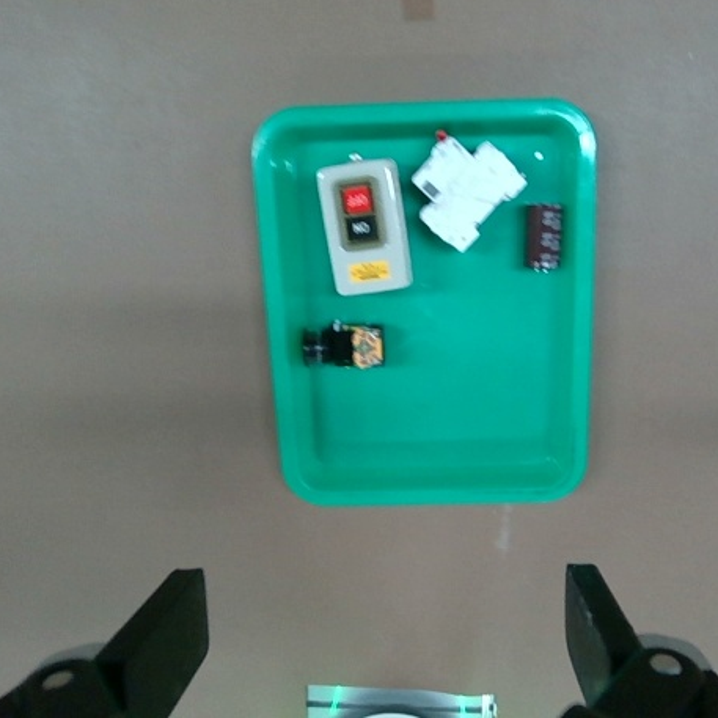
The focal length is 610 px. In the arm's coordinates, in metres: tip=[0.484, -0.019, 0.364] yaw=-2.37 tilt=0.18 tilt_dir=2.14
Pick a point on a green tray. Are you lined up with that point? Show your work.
Green tray: pixel (473, 415)
Where the gripper would land: (430, 309)
Gap right in the picture ≈ 0.036 m
Gap up in the picture ≈ -0.096 m
Picture right, in the arm's axes = (cos(yaw), sin(yaw)) = (cos(-2.37), sin(-2.37)) = (-0.717, -0.697)
Picture up, in the arm's axes = (-sin(yaw), cos(yaw)) = (0.697, -0.717)
Move = gap right × picture right + gap up × picture up = 0.036 × (-0.717, -0.697) + (-0.096) × (0.697, -0.717) = (-0.093, 0.044) m
Target = tip + move = (0.484, -0.019) + (-0.093, 0.044) = (0.391, 0.025) m
Length of the move = √((-0.093)² + 0.044²) = 0.103 m
Lined up (within 0.02 m)? 0.103 ≥ 0.02, so no
